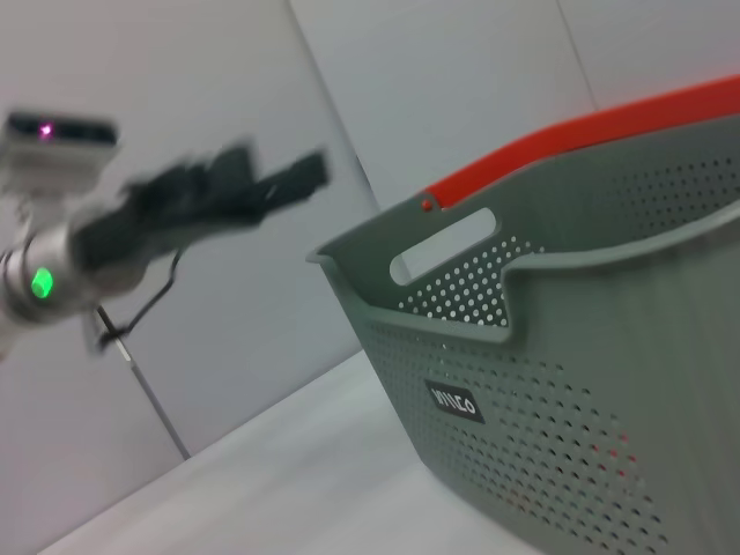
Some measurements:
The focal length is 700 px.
Where along the depth axis is the storage bin at (579,382), counting from the camera? Tell me briefly. Around 29.4 centimetres.
Give me the range from the camera to the point at (227,508). Answer in a sentence. It's 68.2 centimetres away.
Say the depth of the point at (655,401). Tell me briefly. Looks like 26.7 centimetres.
What depth does the camera see the point at (676,219) at? Tell me briefly. Around 54.1 centimetres.
As seen in the photo, which lies farther from the camera: the point at (312,505) or the point at (456,485)? Tell me briefly. the point at (312,505)
Checking: how far is the point at (52,465) from my camera right now? Answer in a sentence. The depth is 80.7 centimetres.
Can you tell how far the point at (481,489) is from the camera? Answer in a sentence. I'd say 44.9 centimetres.
